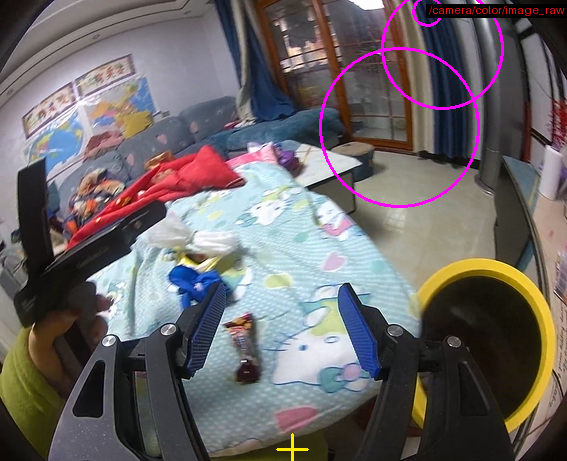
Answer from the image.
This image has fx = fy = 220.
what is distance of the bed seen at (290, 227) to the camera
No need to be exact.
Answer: 332 mm.
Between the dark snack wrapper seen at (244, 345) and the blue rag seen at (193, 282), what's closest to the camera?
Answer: The dark snack wrapper.
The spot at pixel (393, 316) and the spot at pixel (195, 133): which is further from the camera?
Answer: The spot at pixel (195, 133).
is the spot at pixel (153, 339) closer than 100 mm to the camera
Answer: Yes.
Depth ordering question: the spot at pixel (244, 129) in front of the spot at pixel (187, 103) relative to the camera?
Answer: Yes.
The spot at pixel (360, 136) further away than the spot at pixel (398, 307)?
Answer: Yes.
